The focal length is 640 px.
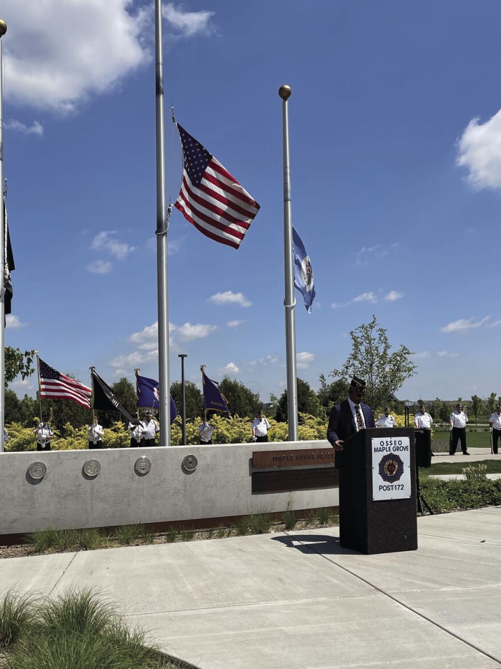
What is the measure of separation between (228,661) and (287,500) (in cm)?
584

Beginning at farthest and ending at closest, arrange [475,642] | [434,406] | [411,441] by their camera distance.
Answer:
[434,406] → [411,441] → [475,642]

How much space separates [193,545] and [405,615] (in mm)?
3426

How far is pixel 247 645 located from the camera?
14.0ft

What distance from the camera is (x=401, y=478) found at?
7.38 metres

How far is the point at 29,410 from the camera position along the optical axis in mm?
45696

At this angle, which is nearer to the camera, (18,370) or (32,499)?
(32,499)

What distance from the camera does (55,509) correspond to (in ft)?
26.8

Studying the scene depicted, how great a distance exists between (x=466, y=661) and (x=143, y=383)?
1552 centimetres

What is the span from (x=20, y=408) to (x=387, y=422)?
105 ft

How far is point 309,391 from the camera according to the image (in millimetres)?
45218

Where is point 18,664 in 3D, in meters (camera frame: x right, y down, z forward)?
(-1.34, 1.90, 3.47)

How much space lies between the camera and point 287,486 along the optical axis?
9729mm

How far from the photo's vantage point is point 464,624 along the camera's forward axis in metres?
4.66

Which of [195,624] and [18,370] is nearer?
[195,624]

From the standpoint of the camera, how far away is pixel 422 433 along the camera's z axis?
8.94m

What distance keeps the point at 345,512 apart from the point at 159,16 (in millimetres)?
8575

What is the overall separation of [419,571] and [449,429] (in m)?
62.0

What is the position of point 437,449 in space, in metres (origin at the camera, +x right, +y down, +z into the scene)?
(8.08, 5.01, 27.77)

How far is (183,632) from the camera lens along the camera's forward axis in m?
4.50

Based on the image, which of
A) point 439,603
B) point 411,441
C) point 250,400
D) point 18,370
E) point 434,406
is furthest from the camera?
point 434,406

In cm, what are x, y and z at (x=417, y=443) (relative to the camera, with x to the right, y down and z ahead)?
(237, 156, 909)
